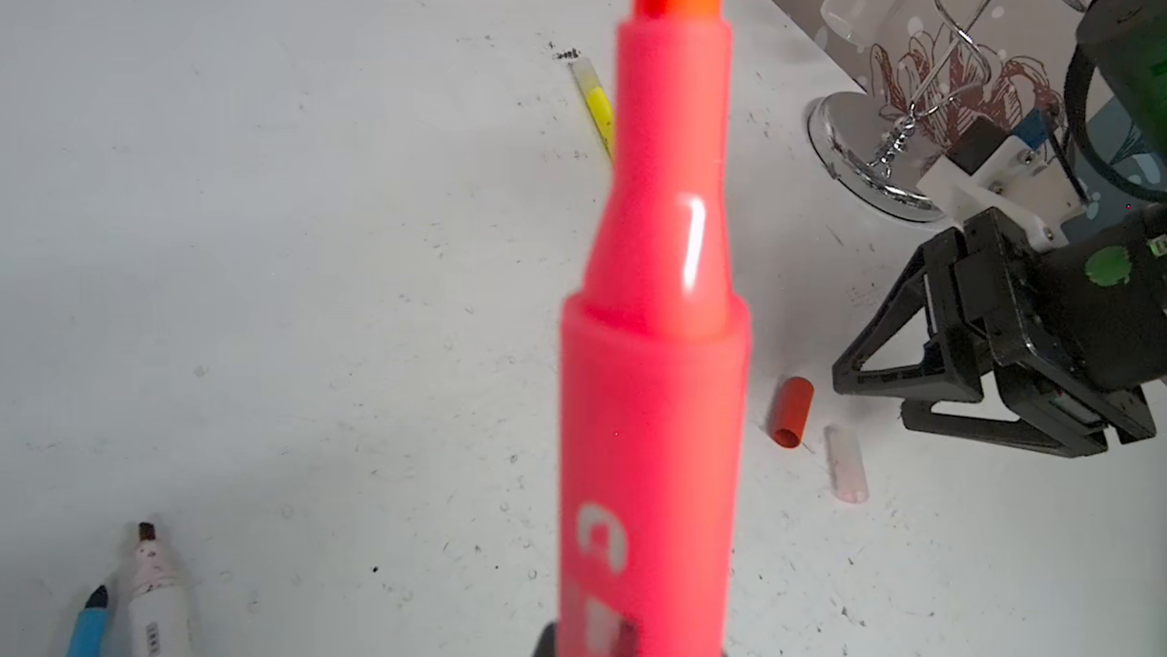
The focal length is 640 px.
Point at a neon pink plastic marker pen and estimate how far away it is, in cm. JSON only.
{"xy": [656, 318], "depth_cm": 4.8}
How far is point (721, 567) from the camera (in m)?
0.054
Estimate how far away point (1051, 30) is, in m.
0.599
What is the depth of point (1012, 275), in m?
0.251
